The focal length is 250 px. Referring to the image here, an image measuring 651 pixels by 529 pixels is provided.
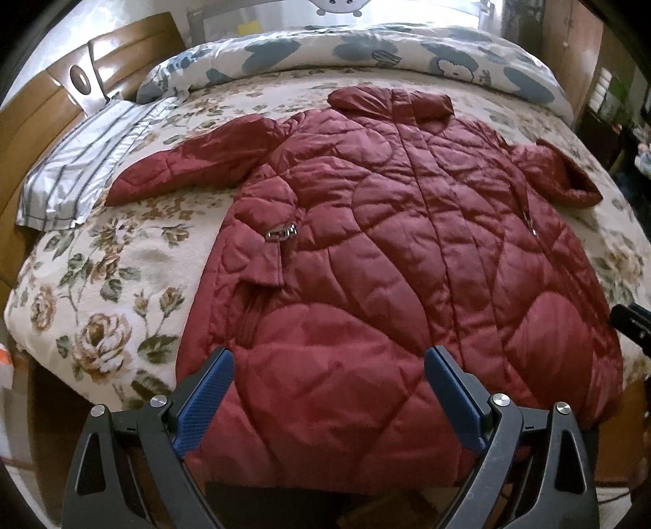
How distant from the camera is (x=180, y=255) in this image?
347mm

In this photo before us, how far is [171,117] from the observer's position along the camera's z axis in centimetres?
66.9

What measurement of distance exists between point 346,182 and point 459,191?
159 mm

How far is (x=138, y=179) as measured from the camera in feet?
1.375

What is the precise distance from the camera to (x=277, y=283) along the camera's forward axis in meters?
0.249

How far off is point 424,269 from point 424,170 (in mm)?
178

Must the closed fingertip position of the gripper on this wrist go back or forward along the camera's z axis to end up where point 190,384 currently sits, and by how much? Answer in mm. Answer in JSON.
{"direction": "back", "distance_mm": 45}

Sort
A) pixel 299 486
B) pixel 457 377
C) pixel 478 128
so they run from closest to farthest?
pixel 457 377 → pixel 299 486 → pixel 478 128

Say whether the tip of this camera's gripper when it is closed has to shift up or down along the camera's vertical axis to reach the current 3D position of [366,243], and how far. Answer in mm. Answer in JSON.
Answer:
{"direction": "up", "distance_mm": 67}

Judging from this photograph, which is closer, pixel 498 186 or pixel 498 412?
pixel 498 412

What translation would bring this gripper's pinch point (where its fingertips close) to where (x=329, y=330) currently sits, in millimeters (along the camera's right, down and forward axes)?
(1, 15, 93)

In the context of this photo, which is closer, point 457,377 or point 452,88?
point 457,377

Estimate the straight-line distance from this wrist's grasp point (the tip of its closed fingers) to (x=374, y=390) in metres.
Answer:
0.088

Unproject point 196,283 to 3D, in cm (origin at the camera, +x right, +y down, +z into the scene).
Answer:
(-18.1, 1.2, 31.6)

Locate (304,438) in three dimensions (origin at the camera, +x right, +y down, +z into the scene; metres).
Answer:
(-0.019, 0.131, 0.171)

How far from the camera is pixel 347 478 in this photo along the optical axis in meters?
0.164

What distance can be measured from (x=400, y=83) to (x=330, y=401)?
90.9cm

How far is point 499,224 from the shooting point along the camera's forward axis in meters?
0.275

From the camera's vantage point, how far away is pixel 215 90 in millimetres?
740

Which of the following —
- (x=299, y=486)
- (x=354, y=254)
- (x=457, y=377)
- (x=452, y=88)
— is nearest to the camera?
(x=457, y=377)

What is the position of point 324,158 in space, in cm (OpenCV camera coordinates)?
(-0.6, -17.0, 34.5)

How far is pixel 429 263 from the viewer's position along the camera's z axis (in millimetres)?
247

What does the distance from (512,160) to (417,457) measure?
0.506 m

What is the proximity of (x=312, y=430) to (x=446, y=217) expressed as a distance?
0.270 m

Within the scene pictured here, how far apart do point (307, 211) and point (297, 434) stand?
24.4 cm

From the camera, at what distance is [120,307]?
0.298 metres

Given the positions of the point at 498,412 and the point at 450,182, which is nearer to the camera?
the point at 498,412
